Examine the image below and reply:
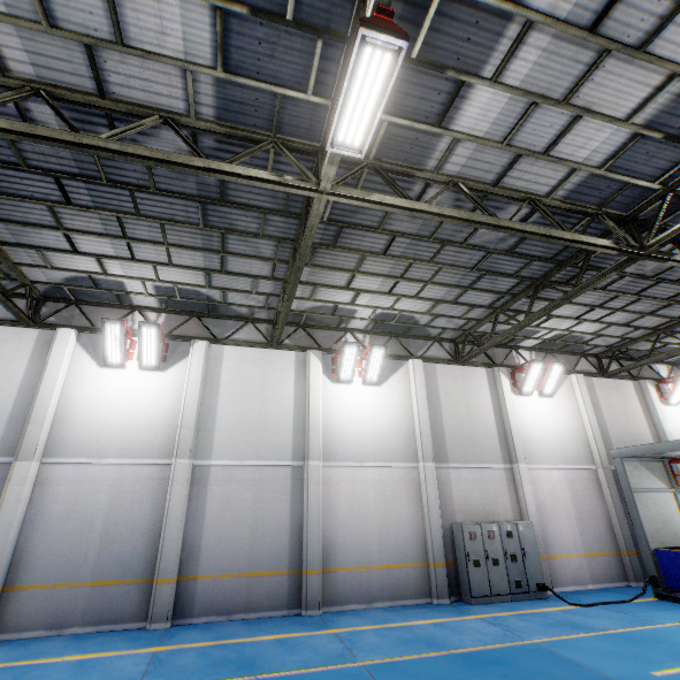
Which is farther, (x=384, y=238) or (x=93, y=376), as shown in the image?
(x=93, y=376)

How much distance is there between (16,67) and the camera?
5688 millimetres

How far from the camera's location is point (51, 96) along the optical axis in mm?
5936

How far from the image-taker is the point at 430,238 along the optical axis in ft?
31.5

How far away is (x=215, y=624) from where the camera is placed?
9592 millimetres

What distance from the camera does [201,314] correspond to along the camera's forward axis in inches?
514

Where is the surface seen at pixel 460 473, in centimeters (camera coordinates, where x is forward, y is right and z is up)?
(1340, 436, -484)

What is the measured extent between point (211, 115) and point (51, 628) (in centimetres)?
1225

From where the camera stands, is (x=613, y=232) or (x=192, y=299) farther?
(x=192, y=299)

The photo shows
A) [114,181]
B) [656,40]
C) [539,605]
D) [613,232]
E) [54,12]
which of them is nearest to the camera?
[54,12]

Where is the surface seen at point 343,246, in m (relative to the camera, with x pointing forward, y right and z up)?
(9.92, 0.09, 2.51)

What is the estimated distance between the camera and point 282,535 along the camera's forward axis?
1103 cm

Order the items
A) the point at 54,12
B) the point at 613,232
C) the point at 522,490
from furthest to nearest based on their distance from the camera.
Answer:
the point at 522,490 → the point at 613,232 → the point at 54,12

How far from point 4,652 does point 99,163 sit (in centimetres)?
1057

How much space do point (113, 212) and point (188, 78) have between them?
4061 mm

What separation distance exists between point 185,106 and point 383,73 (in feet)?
12.3

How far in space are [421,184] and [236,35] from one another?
4374 millimetres

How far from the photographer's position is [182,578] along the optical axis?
32.7 feet

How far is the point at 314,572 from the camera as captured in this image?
1068 centimetres

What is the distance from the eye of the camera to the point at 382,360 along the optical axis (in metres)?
13.4

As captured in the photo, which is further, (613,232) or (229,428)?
(229,428)

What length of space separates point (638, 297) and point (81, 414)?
1825 cm

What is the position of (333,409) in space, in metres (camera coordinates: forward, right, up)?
(13.03, -0.25, -2.45)
